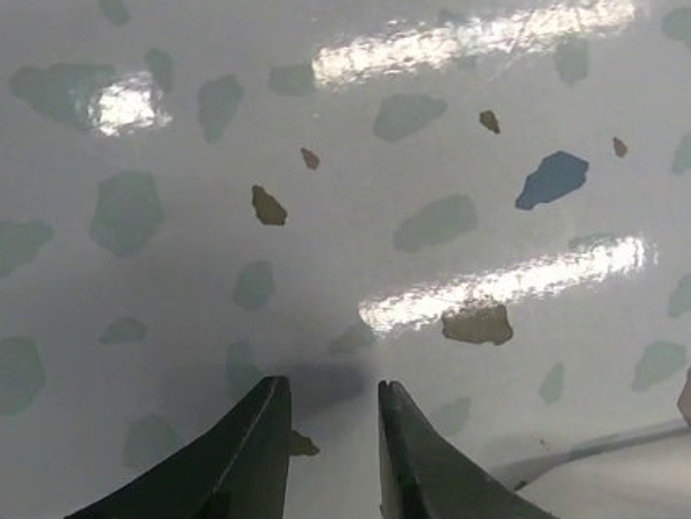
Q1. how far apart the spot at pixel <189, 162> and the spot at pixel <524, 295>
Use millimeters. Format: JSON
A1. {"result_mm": 87}

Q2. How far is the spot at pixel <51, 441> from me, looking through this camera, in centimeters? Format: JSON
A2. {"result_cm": 14.9}

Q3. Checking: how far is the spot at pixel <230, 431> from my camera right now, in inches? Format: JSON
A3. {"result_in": 4.2}

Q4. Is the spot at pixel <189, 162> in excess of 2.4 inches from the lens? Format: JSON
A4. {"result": true}

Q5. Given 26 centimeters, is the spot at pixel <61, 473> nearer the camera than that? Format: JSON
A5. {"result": true}

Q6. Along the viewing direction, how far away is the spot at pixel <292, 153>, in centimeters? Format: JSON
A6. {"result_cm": 14.2}

